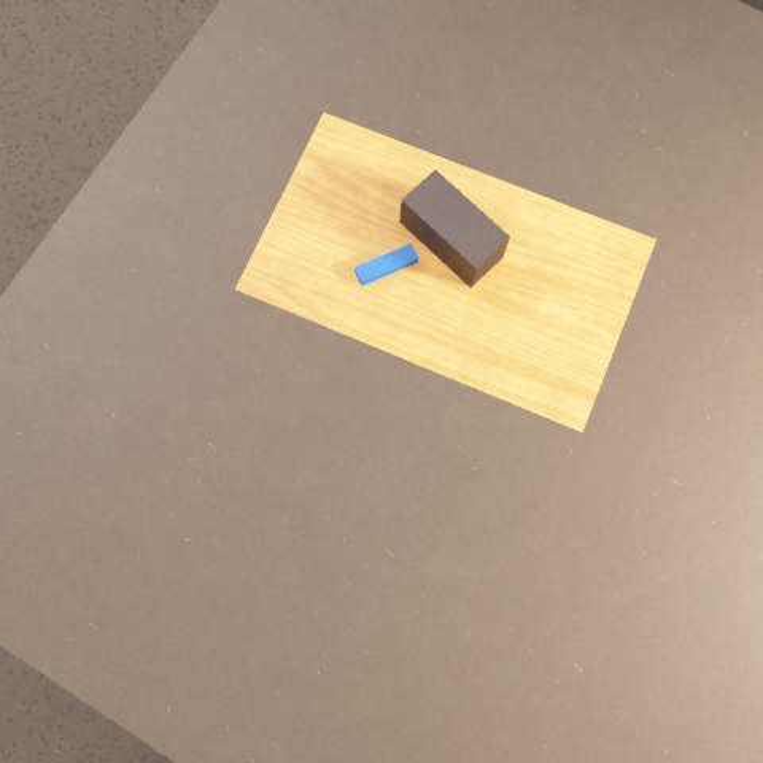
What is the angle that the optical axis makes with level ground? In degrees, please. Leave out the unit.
74
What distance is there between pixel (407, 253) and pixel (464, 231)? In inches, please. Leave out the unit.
3.1
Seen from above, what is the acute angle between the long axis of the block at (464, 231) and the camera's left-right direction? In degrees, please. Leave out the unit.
45
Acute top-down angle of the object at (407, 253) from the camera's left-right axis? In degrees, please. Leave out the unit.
25
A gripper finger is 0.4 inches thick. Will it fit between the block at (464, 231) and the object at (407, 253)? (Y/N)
Y
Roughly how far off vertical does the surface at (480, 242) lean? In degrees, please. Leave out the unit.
90
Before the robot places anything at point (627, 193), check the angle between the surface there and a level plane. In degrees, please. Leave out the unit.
0
